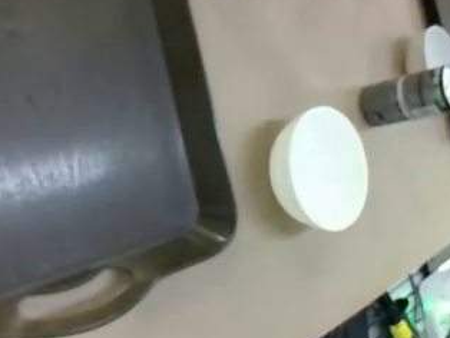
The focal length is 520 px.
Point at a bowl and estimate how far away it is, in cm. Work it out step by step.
Pixel: (320, 174)
Opposite edges: (318, 106), (318, 228)
Size in pixels = 228 - 106 = 122 px
Real size ≈ 10.8 cm
Depth = focal length × real size / size in pixels = 520 × 10.8 / 122 = 46.0 cm
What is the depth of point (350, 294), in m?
0.54
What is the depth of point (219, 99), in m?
0.45
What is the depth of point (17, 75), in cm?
32.6
